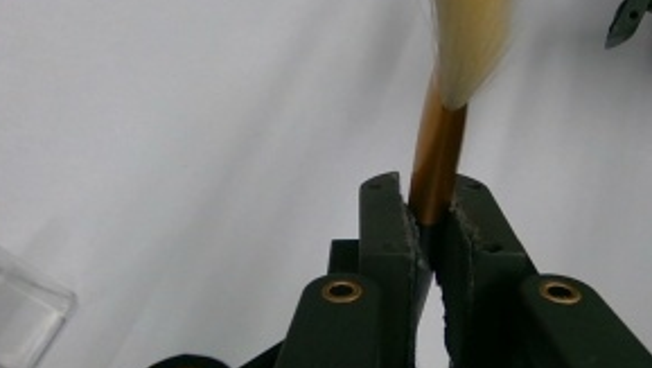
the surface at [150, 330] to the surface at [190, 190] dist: 7.9 centimeters.
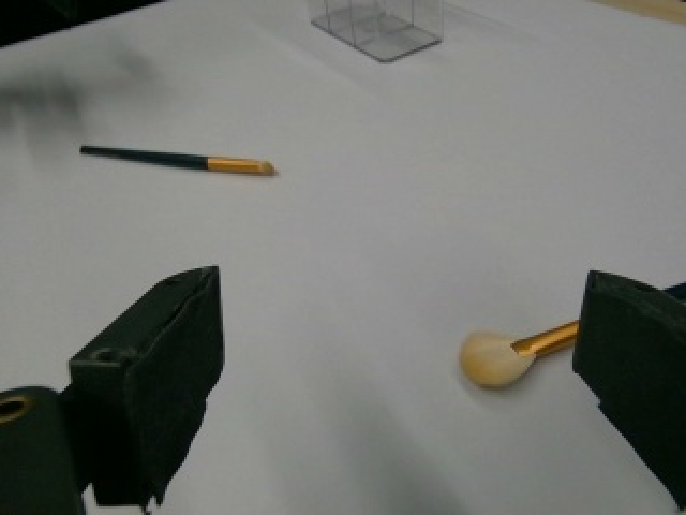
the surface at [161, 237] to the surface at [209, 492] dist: 14.0 centimeters.
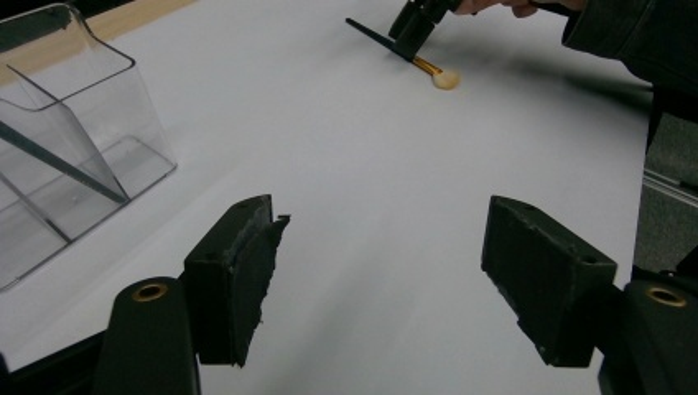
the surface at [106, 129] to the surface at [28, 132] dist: 3.6 centimeters.
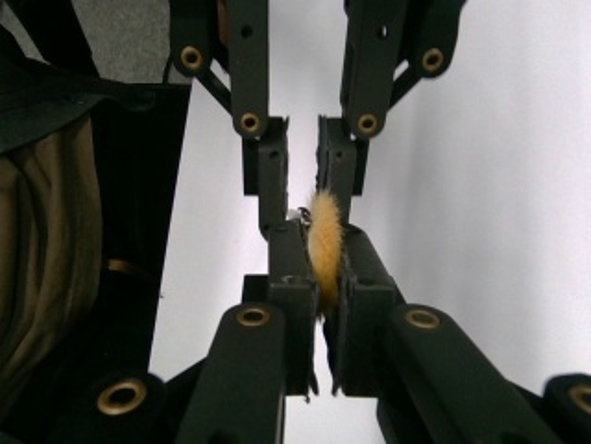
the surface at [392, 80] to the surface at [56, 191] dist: 32.0 centimeters.
